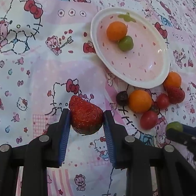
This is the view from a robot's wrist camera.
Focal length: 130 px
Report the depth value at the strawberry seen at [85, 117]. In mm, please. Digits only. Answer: 110
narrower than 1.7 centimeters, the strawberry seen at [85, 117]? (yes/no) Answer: no
